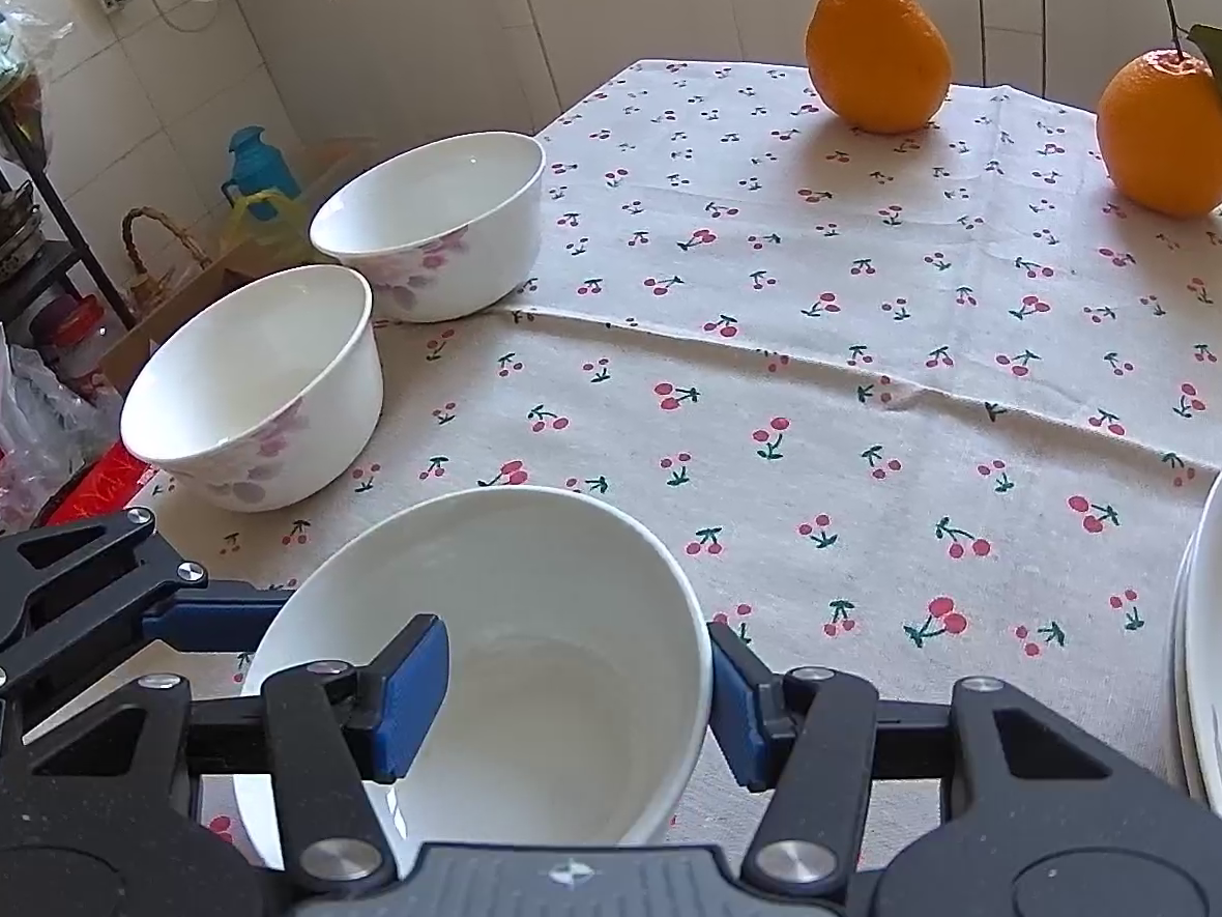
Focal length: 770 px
To place the white bowl at column 432, row 250 at the orange at column 875, row 53, would a person move it down or up in the picture?
Answer:
Up.
The white bowl at column 432, row 250 wider than 5.4 cm? True or false?
Answer:
True.
What horizontal direction, left or right, takes the white bowl at column 432, row 250 to the orange at column 875, row 53 in this picture?
Answer:
Right.
